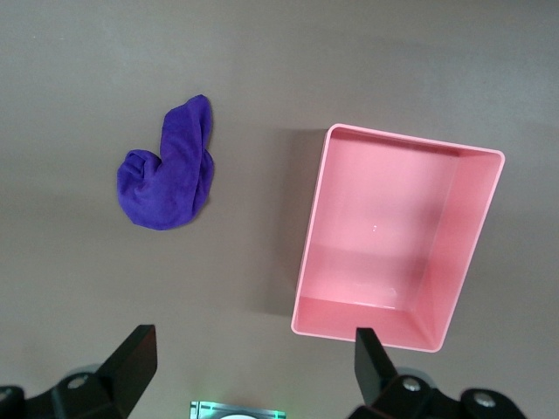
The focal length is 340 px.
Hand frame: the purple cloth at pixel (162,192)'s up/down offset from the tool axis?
4.6 cm up
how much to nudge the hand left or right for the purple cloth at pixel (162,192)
17.3 cm left
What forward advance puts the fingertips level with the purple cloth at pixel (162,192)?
approximately 37.3 cm
